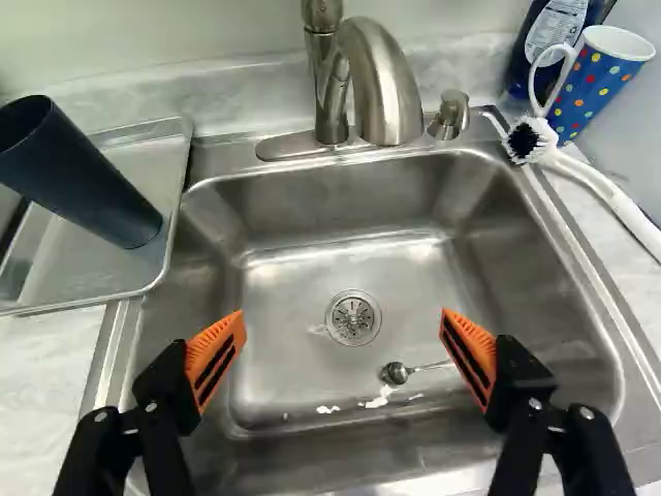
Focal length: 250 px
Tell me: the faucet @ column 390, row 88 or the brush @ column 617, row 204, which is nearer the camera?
the faucet

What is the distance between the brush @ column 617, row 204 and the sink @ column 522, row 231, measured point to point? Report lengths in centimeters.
12.4cm

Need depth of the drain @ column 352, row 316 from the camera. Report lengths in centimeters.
49.8cm

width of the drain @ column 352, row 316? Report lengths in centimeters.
11.1cm

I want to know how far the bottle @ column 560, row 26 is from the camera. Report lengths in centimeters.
33.2cm

